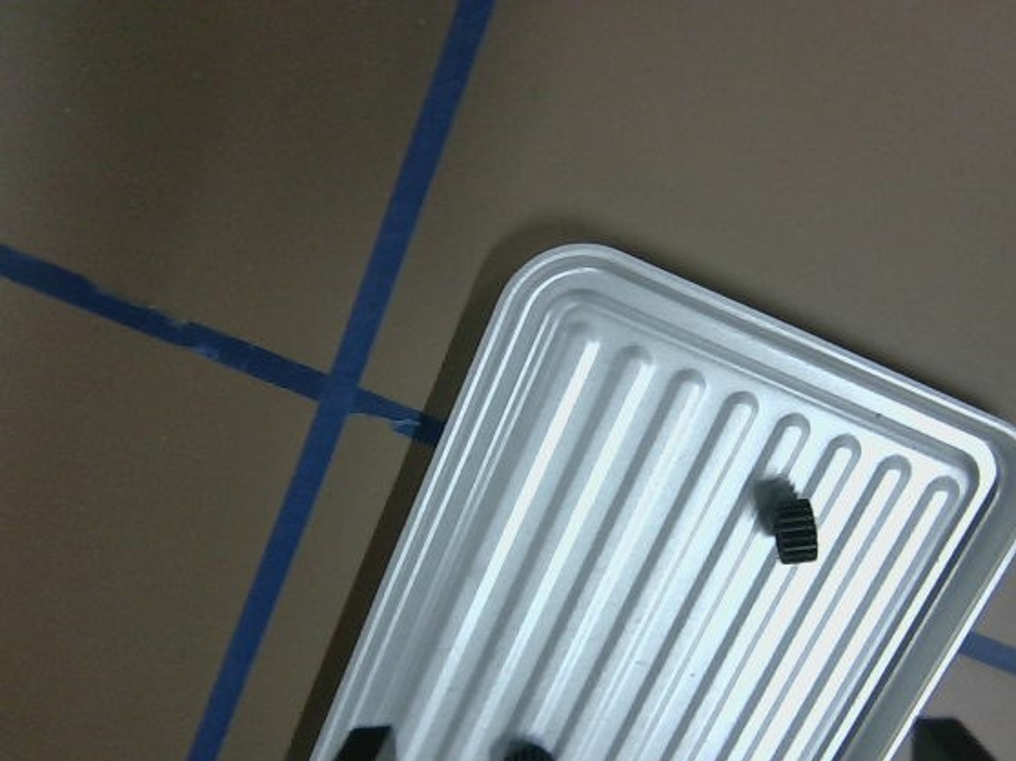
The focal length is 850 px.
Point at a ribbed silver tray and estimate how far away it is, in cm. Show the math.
Location: (589, 599)
Edge pixels: (411, 518), (903, 734)
Apparent size = sqrt((903 - 411)^2 + (734 - 518)^2) = 537 px
Actual size ≈ 20.1 cm
Depth = focal length * actual size / apparent size = 850 * 20.1 / 537 = 31.8 cm
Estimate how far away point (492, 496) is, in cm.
29.3
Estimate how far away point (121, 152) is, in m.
0.257
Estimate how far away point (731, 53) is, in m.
0.260
